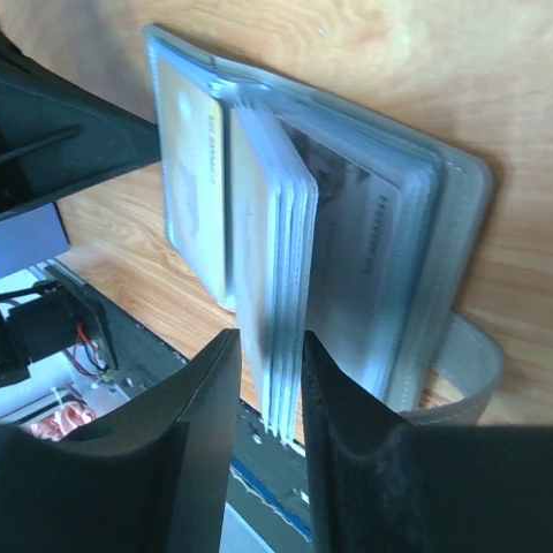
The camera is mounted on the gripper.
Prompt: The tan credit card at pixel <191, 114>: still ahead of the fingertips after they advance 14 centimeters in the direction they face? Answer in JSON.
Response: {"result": false}

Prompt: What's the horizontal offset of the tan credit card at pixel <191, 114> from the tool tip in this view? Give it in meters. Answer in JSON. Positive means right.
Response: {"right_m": -0.027}

